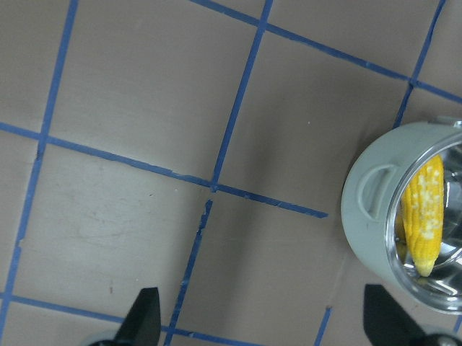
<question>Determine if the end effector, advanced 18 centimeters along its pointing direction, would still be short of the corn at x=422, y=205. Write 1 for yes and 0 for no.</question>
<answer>1</answer>
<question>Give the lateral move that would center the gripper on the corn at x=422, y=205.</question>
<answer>23.3 centimeters to the right, roughly.</answer>
